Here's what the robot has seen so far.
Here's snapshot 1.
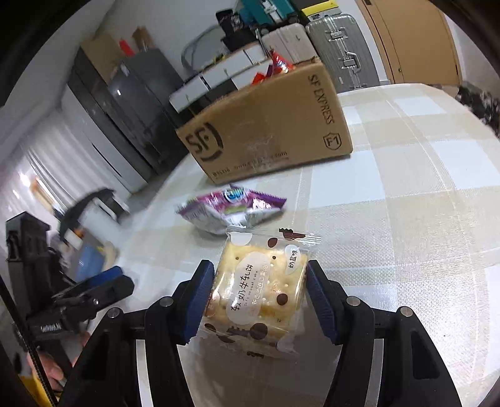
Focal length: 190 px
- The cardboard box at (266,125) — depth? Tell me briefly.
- The depth is 0.20 meters.
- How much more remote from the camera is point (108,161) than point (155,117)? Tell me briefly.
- Around 0.81 meters, I think.
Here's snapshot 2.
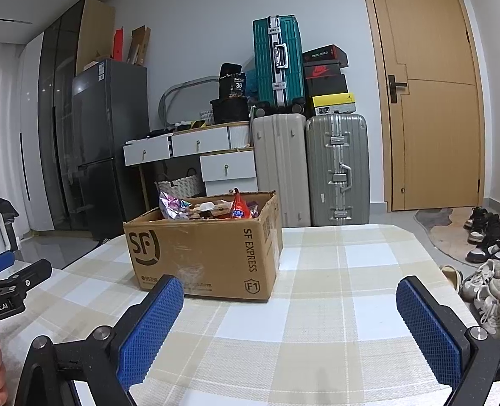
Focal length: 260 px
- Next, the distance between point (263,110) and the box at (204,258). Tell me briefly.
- Roughly 1.60 meters in a straight line.
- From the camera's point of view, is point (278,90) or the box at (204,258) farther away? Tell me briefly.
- Probably point (278,90).
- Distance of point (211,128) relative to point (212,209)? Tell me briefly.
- That's roughly 1.57 meters.
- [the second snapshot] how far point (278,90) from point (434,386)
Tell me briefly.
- Close to 1.77 meters.
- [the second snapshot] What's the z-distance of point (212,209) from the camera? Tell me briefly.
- About 0.37 meters from the camera.
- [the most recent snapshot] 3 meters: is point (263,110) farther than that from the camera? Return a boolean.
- False
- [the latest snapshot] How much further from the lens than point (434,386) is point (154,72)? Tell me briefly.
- Around 2.23 meters, I think.
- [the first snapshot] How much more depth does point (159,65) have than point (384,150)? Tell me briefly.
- Something like 1.36 meters.
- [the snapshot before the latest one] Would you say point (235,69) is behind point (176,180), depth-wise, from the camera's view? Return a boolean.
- True
